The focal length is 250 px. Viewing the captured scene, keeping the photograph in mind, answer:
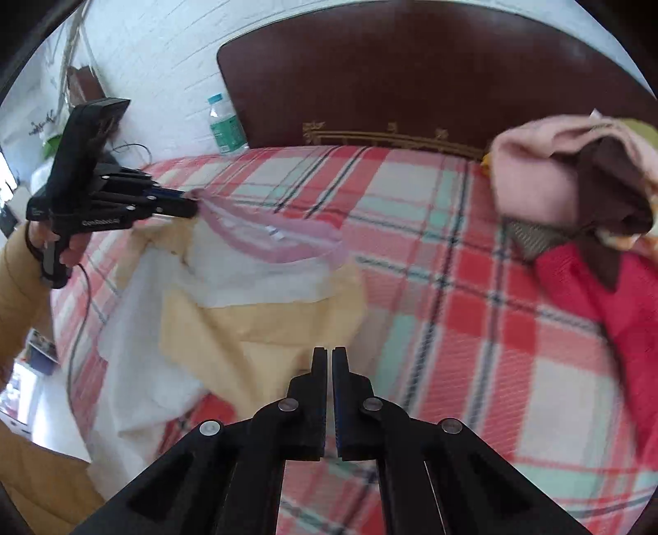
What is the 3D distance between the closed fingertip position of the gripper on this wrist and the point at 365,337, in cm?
7.6

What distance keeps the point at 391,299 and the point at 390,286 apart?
0.046ft

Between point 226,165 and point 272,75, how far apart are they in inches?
8.52

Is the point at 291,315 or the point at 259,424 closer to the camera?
the point at 259,424

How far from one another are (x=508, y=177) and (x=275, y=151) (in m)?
0.403

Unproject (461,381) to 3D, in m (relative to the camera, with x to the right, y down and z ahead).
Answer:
(0.099, 0.071, 0.164)

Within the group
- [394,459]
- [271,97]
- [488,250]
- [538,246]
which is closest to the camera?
[394,459]

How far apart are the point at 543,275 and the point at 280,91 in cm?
46.9

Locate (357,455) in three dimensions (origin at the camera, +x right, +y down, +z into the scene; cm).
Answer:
(0.8, 5.1, 6.5)

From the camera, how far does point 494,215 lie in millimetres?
239

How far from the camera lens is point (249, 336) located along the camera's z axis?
0.187 m

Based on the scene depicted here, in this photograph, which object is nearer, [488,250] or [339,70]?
[488,250]

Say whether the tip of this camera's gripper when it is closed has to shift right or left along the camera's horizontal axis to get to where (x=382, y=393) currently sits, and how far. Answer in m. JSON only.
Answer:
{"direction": "right", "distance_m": 0.037}

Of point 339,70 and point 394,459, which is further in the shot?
point 339,70

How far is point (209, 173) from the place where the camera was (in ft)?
1.523

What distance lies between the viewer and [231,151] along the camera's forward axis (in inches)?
18.86

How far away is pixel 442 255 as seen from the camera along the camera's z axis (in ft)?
0.747

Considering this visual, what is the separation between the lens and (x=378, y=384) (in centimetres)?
17.8

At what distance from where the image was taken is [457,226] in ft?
0.794

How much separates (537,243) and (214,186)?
0.496 meters

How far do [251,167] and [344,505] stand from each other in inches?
19.54

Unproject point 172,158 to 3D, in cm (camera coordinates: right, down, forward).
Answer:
(-53.9, -43.8, 66.0)

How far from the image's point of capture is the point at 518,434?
0.415 ft

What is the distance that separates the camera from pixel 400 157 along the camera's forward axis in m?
0.330

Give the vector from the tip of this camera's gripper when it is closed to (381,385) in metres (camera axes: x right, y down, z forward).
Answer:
(0.037, 0.037, 0.048)

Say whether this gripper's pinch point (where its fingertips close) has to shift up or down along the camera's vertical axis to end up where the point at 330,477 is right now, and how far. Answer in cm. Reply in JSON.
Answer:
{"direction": "down", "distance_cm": 9.9}

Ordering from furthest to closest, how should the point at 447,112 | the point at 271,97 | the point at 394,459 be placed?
the point at 271,97
the point at 447,112
the point at 394,459
